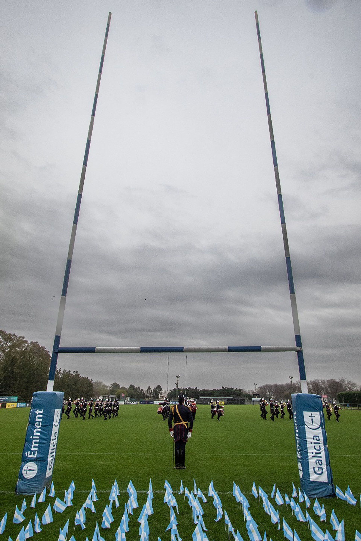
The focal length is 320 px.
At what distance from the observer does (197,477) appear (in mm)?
7652

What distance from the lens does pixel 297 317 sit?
8016 mm

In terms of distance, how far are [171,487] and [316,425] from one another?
3.35 metres

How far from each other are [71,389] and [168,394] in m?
26.5

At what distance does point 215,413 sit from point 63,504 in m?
24.1

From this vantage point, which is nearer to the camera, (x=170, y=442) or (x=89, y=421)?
(x=170, y=442)

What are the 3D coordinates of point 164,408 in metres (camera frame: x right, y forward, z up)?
(-1.27, 25.75, -11.18)

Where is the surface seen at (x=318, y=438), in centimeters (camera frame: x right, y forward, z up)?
(291, 670, -354)

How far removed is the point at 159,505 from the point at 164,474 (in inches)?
85.2

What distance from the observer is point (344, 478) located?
25.5 feet

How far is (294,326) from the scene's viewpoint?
7.99 meters

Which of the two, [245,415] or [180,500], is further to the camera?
[245,415]

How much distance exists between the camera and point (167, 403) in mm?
27375

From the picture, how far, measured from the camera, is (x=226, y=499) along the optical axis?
6.25 m

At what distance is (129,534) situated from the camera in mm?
4824

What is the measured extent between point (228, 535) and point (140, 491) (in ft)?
8.21

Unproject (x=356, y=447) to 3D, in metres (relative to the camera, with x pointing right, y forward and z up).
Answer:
(7.02, 12.67, -7.06)

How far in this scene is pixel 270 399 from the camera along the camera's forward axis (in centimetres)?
3058

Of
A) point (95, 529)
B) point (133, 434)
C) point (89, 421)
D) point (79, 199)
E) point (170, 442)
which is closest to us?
point (95, 529)

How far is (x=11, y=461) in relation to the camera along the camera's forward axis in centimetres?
958

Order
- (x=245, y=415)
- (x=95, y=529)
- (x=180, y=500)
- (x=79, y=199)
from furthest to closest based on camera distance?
(x=245, y=415) → (x=79, y=199) → (x=180, y=500) → (x=95, y=529)

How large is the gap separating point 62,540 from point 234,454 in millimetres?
7654

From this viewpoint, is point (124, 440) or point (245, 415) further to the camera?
point (245, 415)
